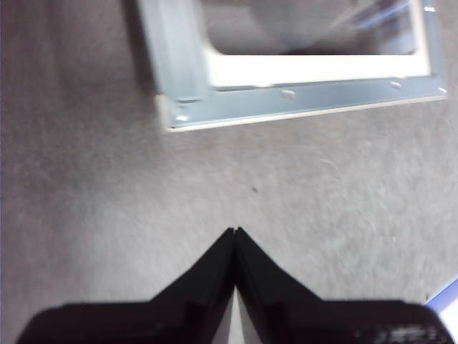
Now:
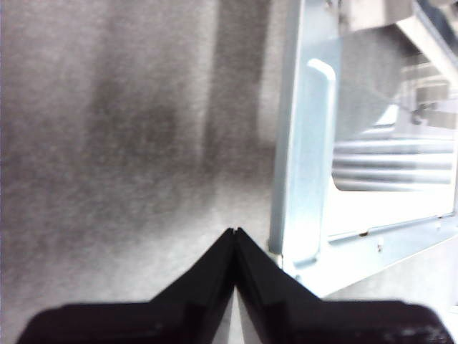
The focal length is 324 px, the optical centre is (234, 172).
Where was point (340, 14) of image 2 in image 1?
out of view
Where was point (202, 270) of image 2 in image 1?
on the gripper
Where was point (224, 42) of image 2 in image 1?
out of view
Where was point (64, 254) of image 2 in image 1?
[67, 130]
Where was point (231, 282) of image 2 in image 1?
on the gripper
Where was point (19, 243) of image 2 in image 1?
[37, 122]
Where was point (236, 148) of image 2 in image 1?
hidden
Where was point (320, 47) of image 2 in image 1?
out of view
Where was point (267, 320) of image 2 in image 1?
on the gripper
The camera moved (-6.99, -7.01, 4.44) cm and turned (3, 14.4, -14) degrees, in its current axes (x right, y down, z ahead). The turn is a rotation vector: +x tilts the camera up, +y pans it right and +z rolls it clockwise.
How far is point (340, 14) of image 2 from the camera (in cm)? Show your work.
Same point in image 1: out of view, so can't triangulate
Depth by eye ≈ 18.8 cm
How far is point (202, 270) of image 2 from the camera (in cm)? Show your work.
Same point in image 1: it moves with the camera, so can't triangulate
Depth by eye ≈ 9.4 cm
